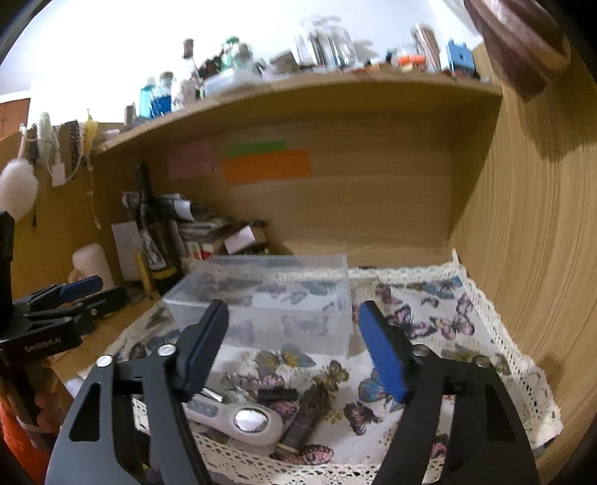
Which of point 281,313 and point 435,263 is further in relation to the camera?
point 435,263

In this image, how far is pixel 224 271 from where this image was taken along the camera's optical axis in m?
0.461

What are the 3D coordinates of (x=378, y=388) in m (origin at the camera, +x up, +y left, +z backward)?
(-0.159, -0.098, -0.212)

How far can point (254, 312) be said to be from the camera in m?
0.267

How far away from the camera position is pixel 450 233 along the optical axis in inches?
17.06

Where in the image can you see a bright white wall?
(149, 29)

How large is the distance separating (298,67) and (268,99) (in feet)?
0.214

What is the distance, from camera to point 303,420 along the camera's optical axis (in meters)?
0.182

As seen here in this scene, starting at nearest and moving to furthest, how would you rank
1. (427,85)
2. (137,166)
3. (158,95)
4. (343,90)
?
(427,85)
(343,90)
(158,95)
(137,166)

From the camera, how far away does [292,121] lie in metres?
0.445

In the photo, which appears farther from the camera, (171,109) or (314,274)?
(314,274)

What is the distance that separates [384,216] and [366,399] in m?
0.379

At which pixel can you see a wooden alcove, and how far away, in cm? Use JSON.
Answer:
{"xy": [373, 208], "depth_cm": 47.5}

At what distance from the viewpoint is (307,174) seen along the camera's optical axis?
1.585 feet

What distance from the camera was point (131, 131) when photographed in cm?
30.1

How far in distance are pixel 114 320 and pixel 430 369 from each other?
53.7 cm

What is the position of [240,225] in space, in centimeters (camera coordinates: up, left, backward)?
(4.8, 11.3, -49.8)

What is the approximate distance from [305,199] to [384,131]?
0.230 m

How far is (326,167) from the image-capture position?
18.44 inches

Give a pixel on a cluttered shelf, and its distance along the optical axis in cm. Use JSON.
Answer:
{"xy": [299, 88], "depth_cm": 23.7}
